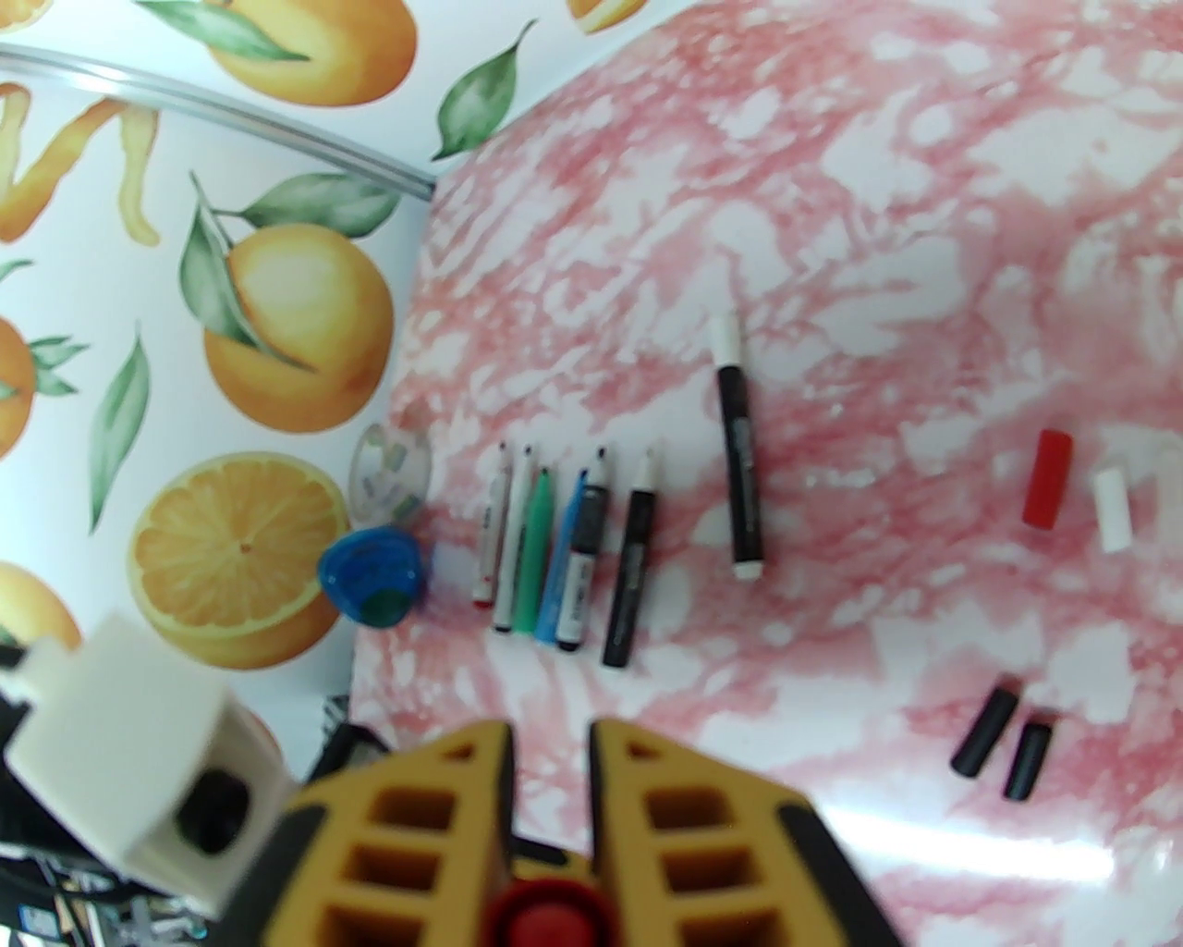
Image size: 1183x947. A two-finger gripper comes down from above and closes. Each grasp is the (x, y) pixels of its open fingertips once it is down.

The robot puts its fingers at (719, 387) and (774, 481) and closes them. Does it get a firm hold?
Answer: No

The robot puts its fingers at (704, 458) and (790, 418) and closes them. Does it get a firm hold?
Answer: Yes

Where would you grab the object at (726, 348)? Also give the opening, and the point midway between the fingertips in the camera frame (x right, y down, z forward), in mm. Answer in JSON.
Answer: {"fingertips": [[720, 449], [772, 434]], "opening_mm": 34, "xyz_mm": [100, -2, 314]}

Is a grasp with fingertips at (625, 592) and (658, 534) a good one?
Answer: No

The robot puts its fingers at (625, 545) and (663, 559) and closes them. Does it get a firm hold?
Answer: Yes

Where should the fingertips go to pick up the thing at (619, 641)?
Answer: [[609, 586], [668, 586]]

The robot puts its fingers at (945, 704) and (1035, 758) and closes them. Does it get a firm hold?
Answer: No

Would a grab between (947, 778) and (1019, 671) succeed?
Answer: Yes

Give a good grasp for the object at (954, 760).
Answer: [[945, 813], [1028, 637]]

